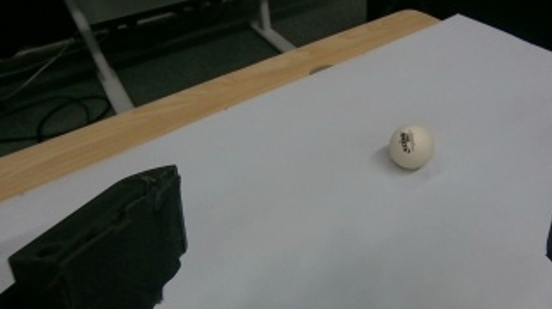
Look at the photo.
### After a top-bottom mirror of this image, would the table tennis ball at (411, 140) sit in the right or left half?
right

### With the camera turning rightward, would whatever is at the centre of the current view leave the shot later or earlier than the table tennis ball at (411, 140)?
earlier

